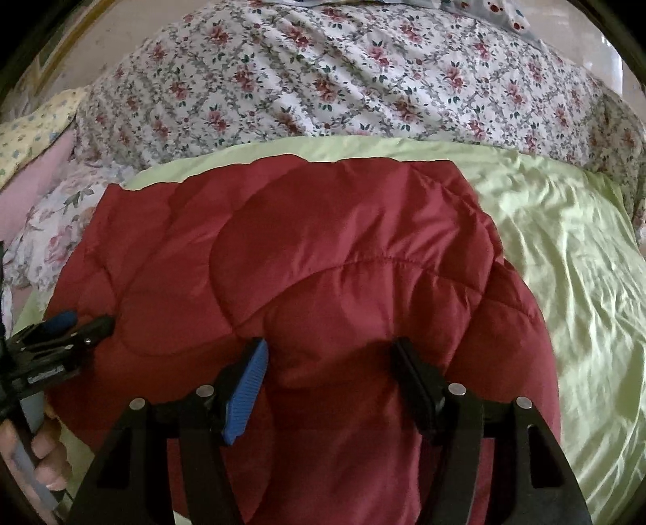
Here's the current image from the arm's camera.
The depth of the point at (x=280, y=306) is 4.6 inches.
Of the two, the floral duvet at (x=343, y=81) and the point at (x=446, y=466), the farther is the floral duvet at (x=343, y=81).
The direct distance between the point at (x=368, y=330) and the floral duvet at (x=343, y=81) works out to 16.3 inches.
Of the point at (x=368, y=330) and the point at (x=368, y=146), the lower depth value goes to the point at (x=368, y=330).
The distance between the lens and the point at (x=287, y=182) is 7.4 inches.
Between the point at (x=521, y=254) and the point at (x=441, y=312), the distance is 7.9 inches.
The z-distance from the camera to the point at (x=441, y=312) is 4.5 inches.
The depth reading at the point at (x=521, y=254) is 8.6 inches.
